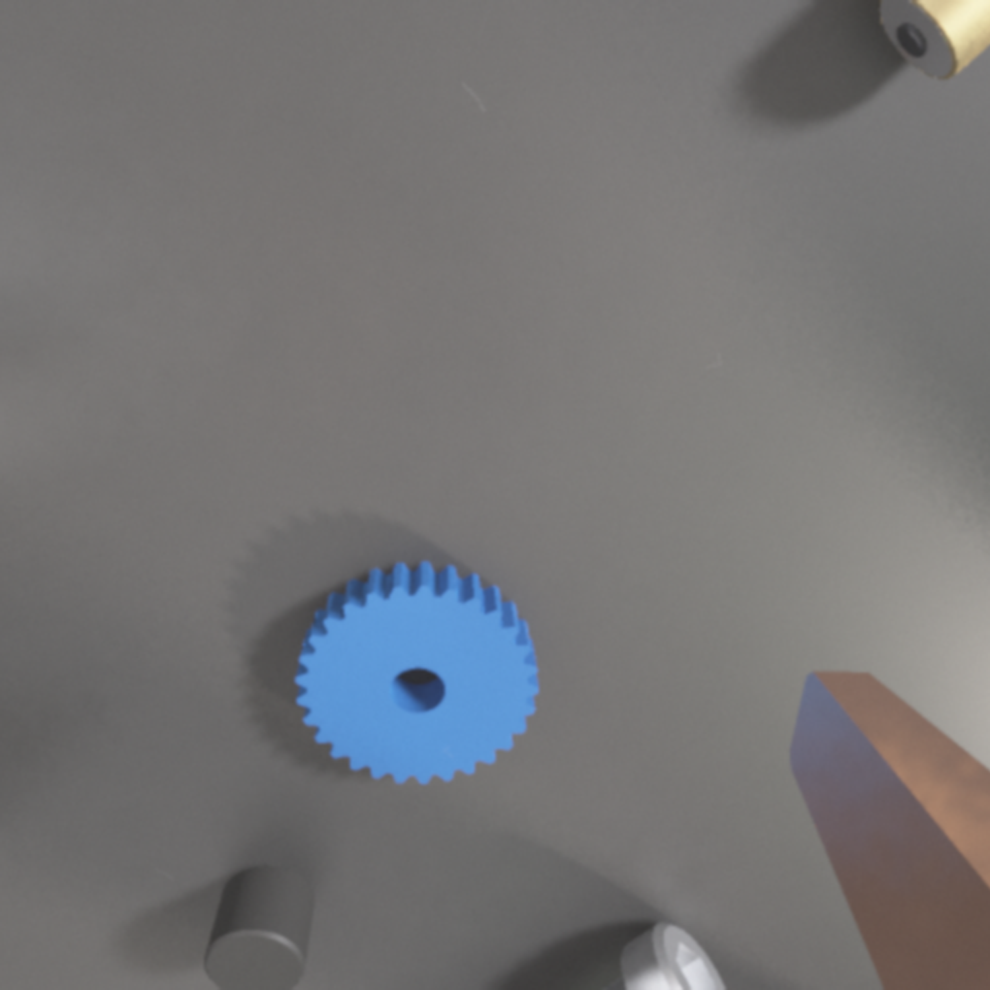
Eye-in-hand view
Fingers up or down in cam image for the cylinder: down
fingertips to the gear: 90 mm
the cylinder camera distance: 210 mm
